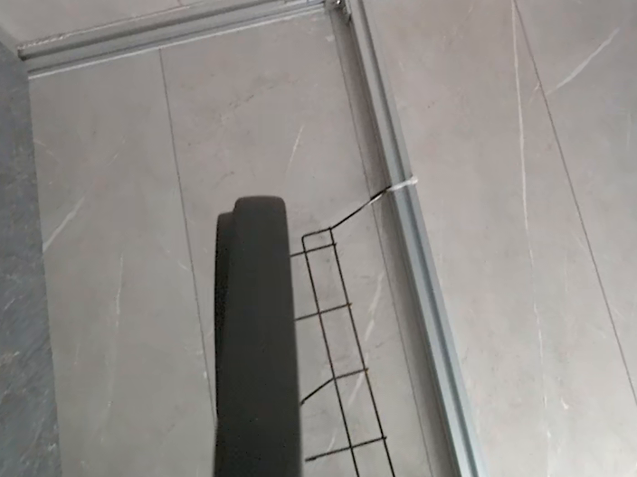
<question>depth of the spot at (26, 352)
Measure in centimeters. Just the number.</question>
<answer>66</answer>
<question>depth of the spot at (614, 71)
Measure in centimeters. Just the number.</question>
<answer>83</answer>
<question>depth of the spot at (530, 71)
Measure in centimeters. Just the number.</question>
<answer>83</answer>
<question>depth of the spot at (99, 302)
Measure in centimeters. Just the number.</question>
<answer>79</answer>
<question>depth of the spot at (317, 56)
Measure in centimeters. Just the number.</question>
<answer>84</answer>
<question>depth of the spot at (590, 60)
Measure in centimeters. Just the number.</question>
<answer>84</answer>
